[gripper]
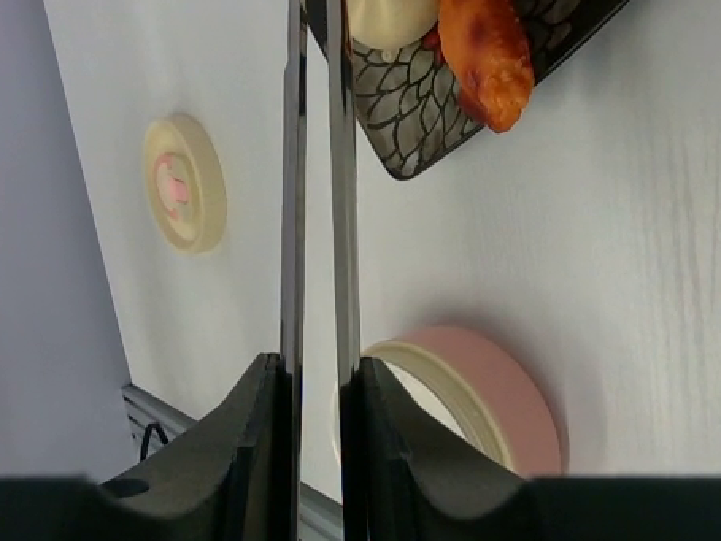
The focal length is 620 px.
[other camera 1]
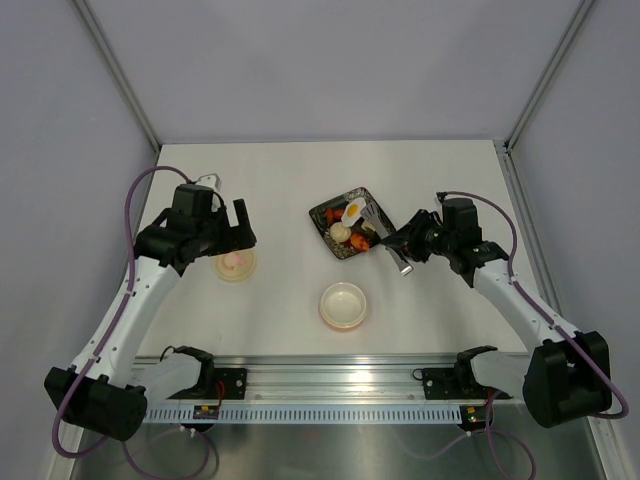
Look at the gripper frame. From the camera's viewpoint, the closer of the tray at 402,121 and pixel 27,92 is the tray at 402,121.
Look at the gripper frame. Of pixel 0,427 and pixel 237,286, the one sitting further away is pixel 0,427.
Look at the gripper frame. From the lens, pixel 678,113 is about 22.2 centimeters away.
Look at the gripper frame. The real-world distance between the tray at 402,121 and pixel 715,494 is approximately 27.7 centimeters.
